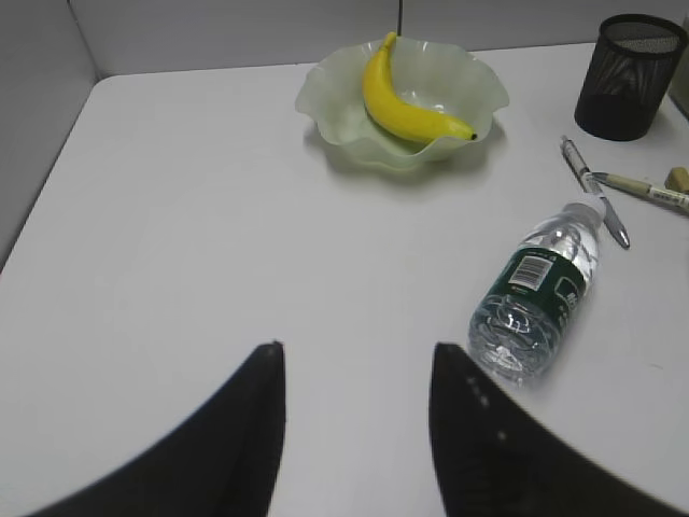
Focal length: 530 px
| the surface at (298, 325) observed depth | 16.3 in |
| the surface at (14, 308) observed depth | 17.3 in |
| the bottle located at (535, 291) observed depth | 14.1 in |
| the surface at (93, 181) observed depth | 21.5 in |
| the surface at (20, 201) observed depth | 20.3 in |
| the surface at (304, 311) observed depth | 16.7 in |
